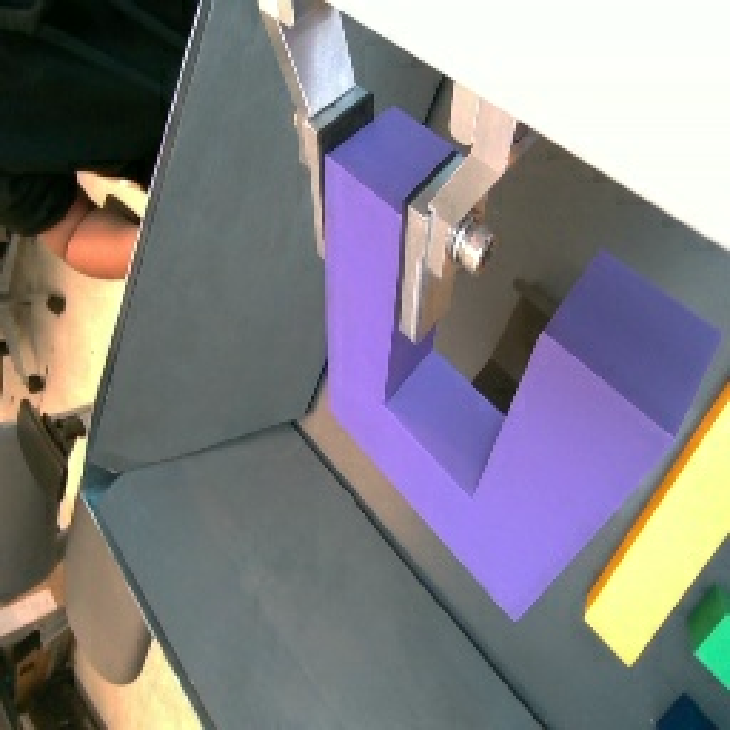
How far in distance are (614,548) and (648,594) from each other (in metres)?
0.04

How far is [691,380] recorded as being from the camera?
94 millimetres

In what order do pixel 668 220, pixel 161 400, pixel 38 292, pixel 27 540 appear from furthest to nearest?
pixel 38 292
pixel 27 540
pixel 161 400
pixel 668 220

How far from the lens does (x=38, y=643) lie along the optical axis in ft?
8.84

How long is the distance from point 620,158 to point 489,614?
1.331 feet

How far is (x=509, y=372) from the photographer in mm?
391

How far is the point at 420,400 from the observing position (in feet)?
0.56

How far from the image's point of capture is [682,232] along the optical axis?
1.085ft

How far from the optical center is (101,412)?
425 mm

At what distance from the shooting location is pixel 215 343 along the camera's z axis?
44.6 cm

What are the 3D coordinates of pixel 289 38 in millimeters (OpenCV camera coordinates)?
(-17, -63, 114)

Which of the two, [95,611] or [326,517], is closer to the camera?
[326,517]

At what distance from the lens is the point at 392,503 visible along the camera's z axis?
45.9cm

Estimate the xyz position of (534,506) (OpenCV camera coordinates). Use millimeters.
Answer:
(52, 31, 129)

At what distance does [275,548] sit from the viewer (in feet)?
1.50

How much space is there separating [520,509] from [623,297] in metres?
0.06

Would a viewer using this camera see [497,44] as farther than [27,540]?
No

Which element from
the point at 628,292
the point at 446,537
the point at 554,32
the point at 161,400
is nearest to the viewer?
the point at 554,32

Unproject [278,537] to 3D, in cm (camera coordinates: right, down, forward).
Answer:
(-8.2, 13.5, 46.1)

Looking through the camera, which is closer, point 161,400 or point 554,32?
point 554,32

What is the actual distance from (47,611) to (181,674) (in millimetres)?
3205

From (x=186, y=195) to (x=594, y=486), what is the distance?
0.33 metres

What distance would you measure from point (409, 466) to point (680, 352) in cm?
9.8
